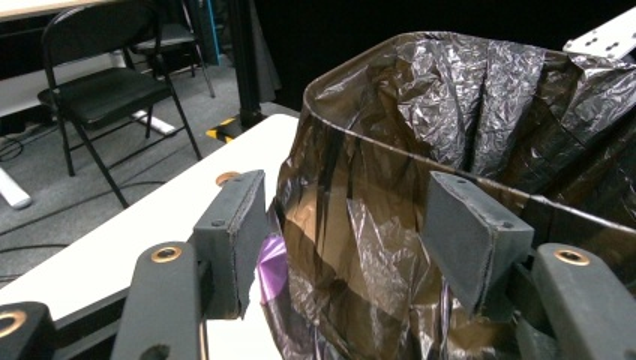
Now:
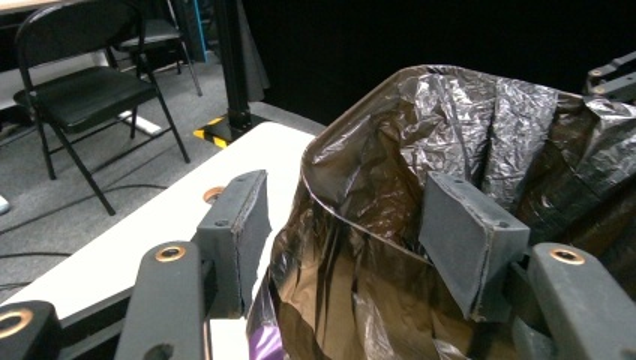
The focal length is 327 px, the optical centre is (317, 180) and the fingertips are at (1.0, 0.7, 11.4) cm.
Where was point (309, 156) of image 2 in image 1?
[312, 92]
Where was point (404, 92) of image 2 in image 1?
[402, 53]
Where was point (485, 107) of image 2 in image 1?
[478, 68]
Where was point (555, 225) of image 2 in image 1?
[544, 175]
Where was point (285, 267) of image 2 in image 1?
[290, 189]
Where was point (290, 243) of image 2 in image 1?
[294, 167]
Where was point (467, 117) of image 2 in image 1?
[461, 78]
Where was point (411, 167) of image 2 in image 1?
[408, 121]
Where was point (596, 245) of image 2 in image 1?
[581, 191]
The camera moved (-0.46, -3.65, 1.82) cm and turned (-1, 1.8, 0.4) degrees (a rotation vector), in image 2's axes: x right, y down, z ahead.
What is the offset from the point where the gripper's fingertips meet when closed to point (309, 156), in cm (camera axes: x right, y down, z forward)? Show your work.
In image 1: (312, 92)
Lens distortion: small
Without the rotation = (312, 92) rotated by (1, -1.8, -0.4) degrees = (301, 86)
Shift in y = 86 − 156 = -70 px
Pixels from centre = 86 − 180 = -94 px
Depth = (focal length × move down − pixels from centre × move ahead) / shift = (327 × (-3.65) − (-94) × 1.82) / (-70) = (-1193.55 − (-171.08)) / (-70) = -1022.47 / (-70) = 14.6 cm
Right of the camera = (x − centre x) × depth / focal length = (309 − 317) × 14.6 / 327 = -0.4 cm
Down from the camera = (y − centre y) × depth / focal length = (156 − 180) × 14.6 / 327 = -1.1 cm
From the fingertips = (right, down, depth) − fingertips = (-0.4, -1.1, 14.6) − (1.0, 0.7, 11.4) = (-1.4, -1.8, 3.2) cm
Would the fingertips close on that exact spot? no
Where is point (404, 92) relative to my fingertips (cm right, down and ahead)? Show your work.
In image 1: (402, 53)
Lens distortion: small
Without the rotation = (402, 53) rotated by (1, -1.8, -0.4) degrees = (391, 47)
Shift in y = 47 − 92 = -45 px
Pixels from centre = 47 − 180 = -133 px
Depth = (focal length × move down − pixels from centre × move ahead) / shift = (327 × (-3.65) − (-133) × 1.82) / (-45) = (-1193.55 − (-242.06)) / (-45) = -951.49 / (-45) = 21.1 cm
Right of the camera = (x − centre x) × depth / focal length = (404 − 317) × 21.1 / 327 = 5.6 cm
Down from the camera = (y − centre y) × depth / focal length = (92 − 180) × 21.1 / 327 = -5.7 cm
From the fingertips = (right, down, depth) − fingertips = (5.6, -5.7, 21.1) − (1.0, 0.7, 11.4) = (4.6, -6.4, 9.7) cm
Would the fingertips close on that exact spot? no
